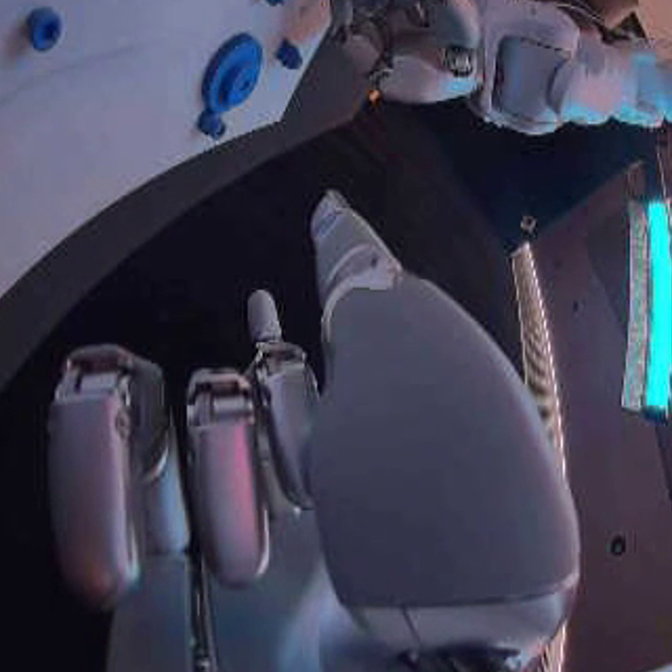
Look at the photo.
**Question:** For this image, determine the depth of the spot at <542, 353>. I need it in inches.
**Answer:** 57.8 in

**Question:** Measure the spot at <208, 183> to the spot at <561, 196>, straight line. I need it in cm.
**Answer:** 266.8 cm

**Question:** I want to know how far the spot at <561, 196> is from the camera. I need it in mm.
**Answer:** 1827 mm

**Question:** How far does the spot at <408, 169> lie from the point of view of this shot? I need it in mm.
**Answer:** 1567 mm

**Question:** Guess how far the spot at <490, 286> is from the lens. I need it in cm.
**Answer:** 172.9 cm

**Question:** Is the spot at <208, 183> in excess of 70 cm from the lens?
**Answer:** no

